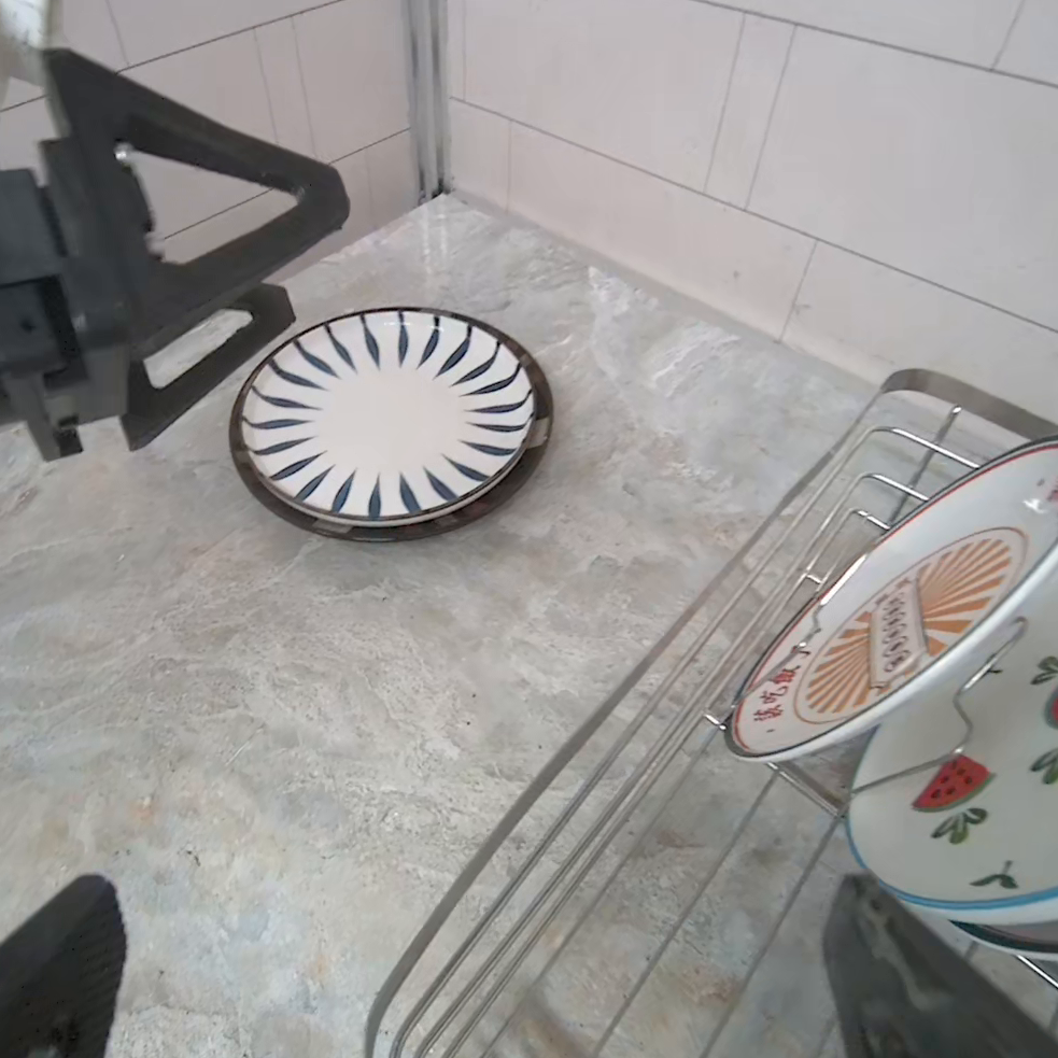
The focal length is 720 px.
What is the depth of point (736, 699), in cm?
36.4
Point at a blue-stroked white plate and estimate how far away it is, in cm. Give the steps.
Pixel: (388, 408)
Opposite edges: (237, 418), (535, 418)
Size in the image = 535 - 237 = 298 px
Actual size ~ 20.6 cm
Distance = focal length * actual size / size in the image = 720 * 20.6 / 298 = 49.8 cm
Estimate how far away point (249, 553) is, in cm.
46.4
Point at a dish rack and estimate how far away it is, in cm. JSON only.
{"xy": [610, 969], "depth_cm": 31.4}
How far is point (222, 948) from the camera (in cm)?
32.4
